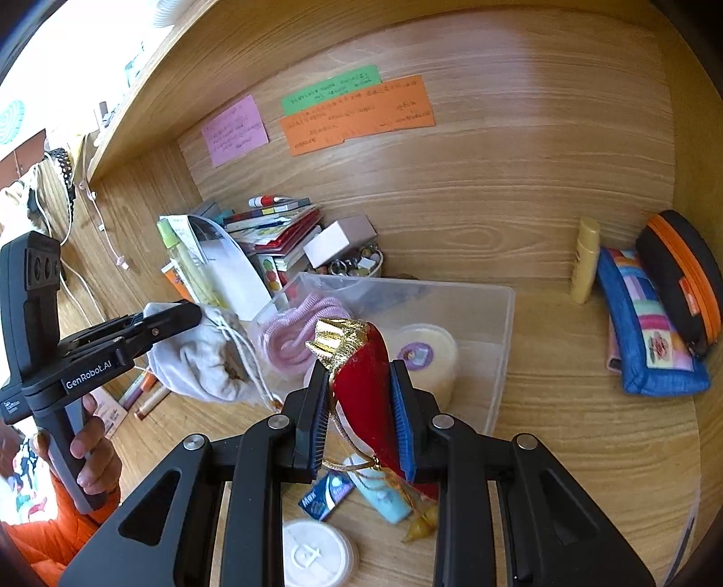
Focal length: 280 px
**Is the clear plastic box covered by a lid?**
No, the clear plastic box is open at the top.

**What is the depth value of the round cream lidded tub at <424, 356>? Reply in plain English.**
Looks like 20.9 cm.

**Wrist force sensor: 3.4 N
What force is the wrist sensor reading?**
The wrist force sensor reads 3.4 N.

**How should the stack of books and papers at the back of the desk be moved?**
Support it from below and keep it level

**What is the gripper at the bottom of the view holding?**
A small red and gold pouch

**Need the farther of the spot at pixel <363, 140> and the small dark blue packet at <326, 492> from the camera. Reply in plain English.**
The spot at pixel <363, 140> is the farther one.

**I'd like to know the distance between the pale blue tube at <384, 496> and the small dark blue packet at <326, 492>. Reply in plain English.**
About 5.5 cm, straight-line.

